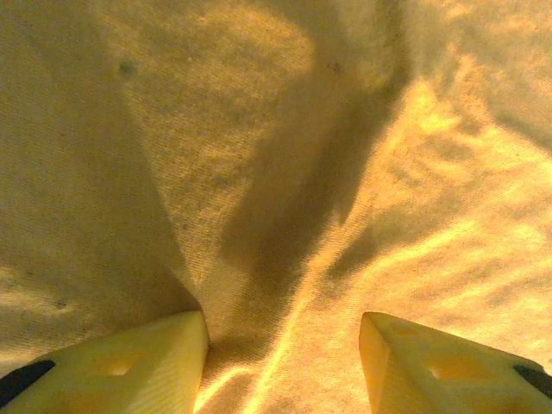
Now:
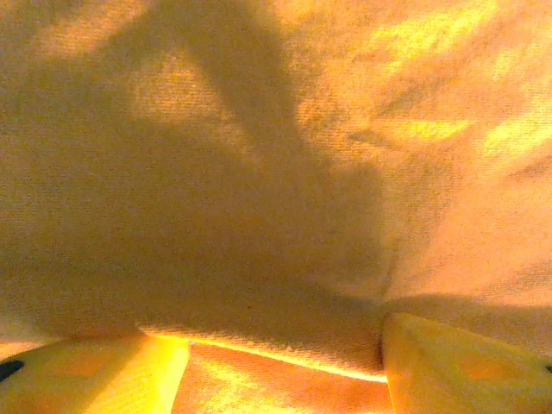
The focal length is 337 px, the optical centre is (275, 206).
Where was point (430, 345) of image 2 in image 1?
on the gripper
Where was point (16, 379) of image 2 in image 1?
on the gripper
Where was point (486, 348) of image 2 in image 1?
on the gripper
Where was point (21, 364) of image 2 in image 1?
on the gripper
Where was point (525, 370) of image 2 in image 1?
on the gripper
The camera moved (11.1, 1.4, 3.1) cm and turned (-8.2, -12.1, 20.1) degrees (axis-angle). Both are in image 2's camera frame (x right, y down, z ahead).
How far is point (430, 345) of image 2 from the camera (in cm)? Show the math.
Same point in image 1: it moves with the camera, so can't triangulate
Estimated depth ≈ 7.0 cm
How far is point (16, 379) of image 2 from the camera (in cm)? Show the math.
Same point in image 1: it moves with the camera, so can't triangulate
Estimated depth ≈ 5.9 cm
